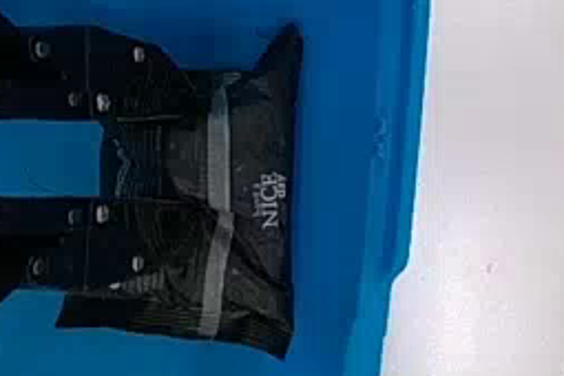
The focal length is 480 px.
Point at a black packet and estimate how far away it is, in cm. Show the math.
Location: (166, 299)
Edges: (103, 166), (287, 191)
Span in pixels = √((287 - 103)² + (191 - 166)²) = 186 px
Real span ≈ 7.3 cm
Depth = focal length × real span / span in pixels = 480 × 7.3 / 186 = 18.8 cm
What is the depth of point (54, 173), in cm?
18.8
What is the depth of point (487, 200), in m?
0.273
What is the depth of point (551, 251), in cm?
29.9
